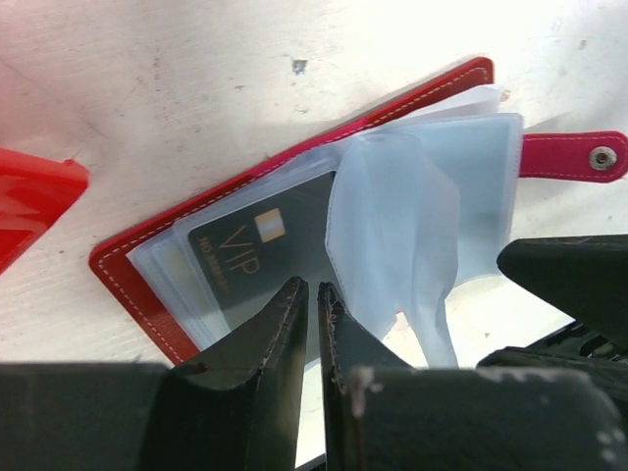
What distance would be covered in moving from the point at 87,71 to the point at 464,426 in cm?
12.2

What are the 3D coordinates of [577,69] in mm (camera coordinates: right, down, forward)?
(118, -74, 186)

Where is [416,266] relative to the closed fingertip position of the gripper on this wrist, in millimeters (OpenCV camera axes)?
(45, -5, 33)

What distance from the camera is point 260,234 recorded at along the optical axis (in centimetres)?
14.4

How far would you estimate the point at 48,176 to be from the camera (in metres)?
0.084

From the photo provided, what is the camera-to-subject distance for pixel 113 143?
12.3 centimetres

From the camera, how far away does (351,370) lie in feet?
0.240

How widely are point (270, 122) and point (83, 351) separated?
0.344 ft

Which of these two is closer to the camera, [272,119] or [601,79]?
[272,119]

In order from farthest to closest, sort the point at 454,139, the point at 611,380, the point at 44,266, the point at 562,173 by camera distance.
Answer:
the point at 562,173
the point at 454,139
the point at 44,266
the point at 611,380

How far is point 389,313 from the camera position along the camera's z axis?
189mm

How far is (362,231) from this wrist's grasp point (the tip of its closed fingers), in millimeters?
30

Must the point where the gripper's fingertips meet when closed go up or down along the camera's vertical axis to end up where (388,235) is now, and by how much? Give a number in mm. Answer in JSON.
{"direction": "up", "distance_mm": 19}

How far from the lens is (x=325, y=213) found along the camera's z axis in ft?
0.487

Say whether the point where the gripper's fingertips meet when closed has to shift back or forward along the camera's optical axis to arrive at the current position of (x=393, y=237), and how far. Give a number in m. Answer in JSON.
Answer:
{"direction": "forward", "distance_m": 0.020}

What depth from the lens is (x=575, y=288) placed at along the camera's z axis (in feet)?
0.490

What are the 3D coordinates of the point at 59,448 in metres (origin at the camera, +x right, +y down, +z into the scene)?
(-0.018, 0.015, 0.030)

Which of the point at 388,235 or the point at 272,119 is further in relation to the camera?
the point at 388,235

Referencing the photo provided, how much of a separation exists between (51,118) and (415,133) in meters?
0.112

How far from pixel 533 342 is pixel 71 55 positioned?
32.2 cm

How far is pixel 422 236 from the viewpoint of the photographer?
0.176m

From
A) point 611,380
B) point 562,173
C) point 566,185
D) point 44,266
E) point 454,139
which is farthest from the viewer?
point 566,185

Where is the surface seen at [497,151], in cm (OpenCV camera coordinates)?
(7.3, -3.3, 16.7)

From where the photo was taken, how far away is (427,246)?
17.9cm

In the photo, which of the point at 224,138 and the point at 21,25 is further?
the point at 224,138

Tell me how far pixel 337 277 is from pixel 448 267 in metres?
0.061

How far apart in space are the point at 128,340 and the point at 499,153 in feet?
0.526
